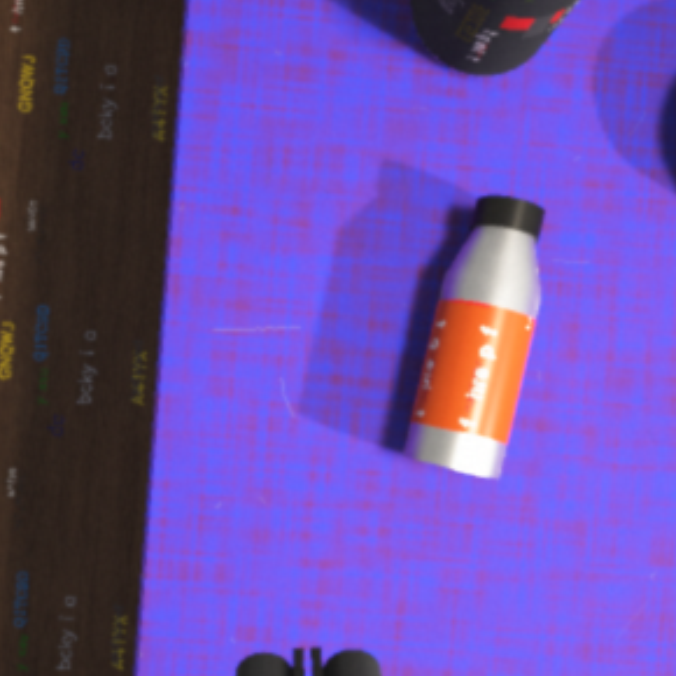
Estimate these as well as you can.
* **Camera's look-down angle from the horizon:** 83°
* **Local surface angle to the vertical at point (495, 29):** 0°
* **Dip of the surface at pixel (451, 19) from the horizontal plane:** 90°
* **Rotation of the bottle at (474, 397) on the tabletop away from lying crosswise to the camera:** 77°
